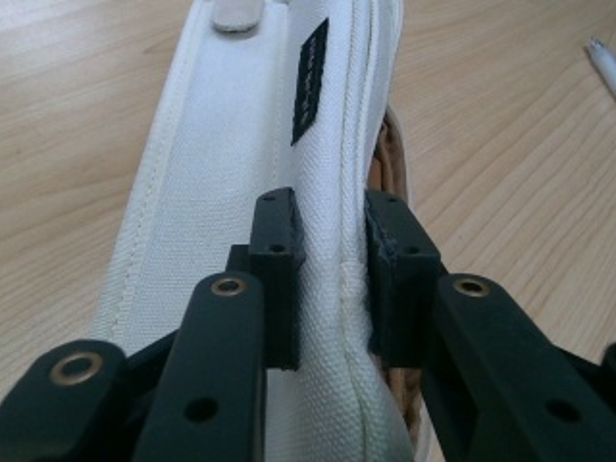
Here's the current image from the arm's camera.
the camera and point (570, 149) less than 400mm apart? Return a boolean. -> True
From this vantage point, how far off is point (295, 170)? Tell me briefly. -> Roughly 122mm.
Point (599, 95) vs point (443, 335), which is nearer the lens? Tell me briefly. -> Point (443, 335), by the look of it.
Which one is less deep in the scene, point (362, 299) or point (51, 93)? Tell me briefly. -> Point (362, 299) is nearer the lens.
